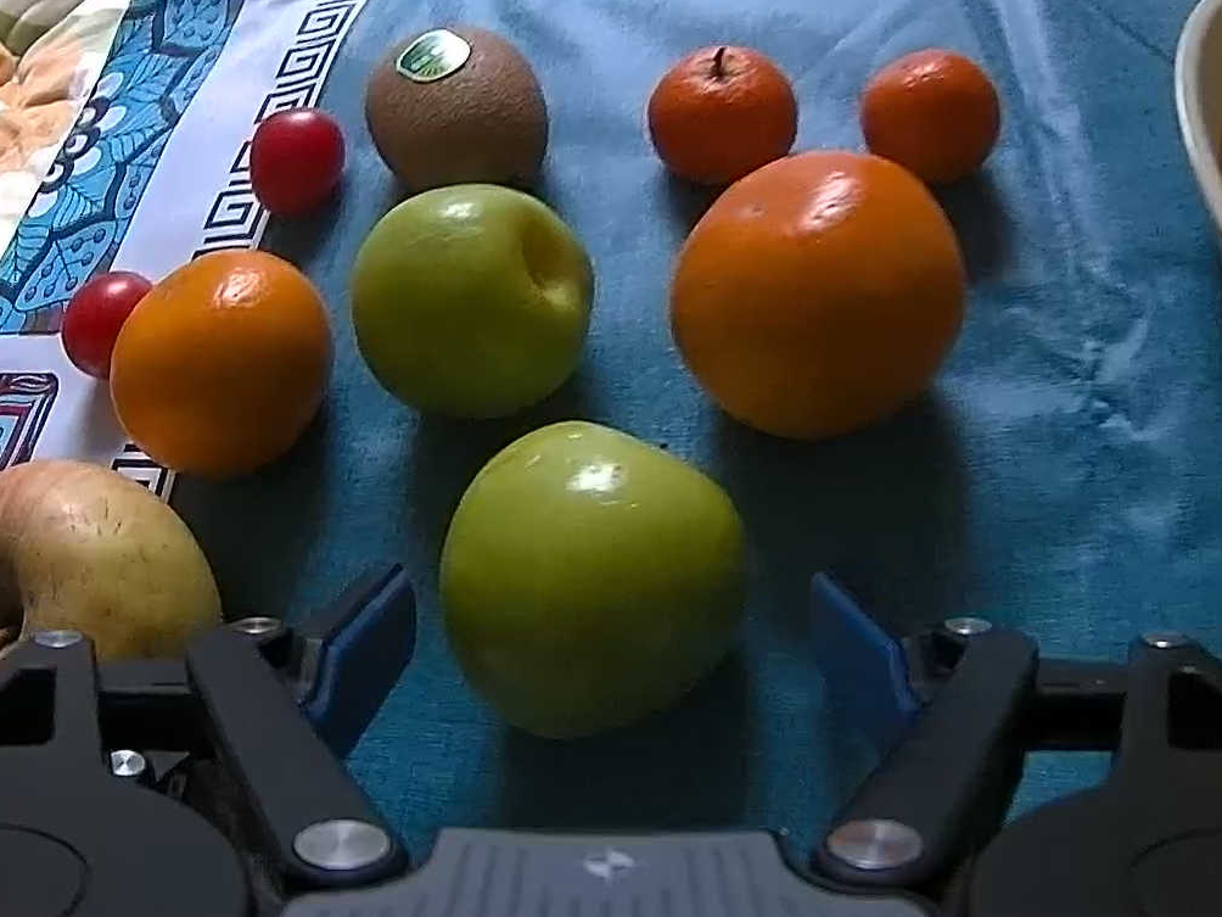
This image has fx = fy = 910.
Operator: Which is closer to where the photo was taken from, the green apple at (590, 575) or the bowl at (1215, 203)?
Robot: The green apple
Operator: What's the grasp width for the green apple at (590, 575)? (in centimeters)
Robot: 5.2 centimeters
